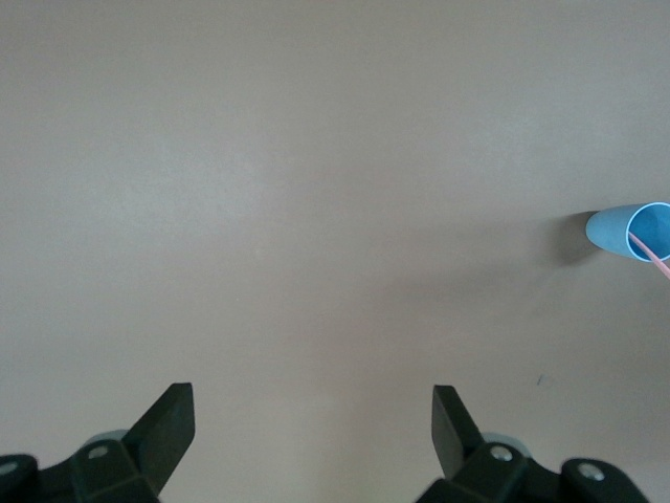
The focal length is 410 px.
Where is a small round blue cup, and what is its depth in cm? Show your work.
Pixel: (647, 220)
Endpoints: (628, 205), (628, 256)
Size in pixels = 256 - 205 = 51 px
Actual size: about 7.0 cm
Distance from the camera = focal length * actual size / size in pixels = 410 * 7.0 / 51 = 56.3 cm
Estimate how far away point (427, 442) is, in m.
0.659
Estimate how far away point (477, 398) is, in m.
0.651
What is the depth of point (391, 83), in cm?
58.8
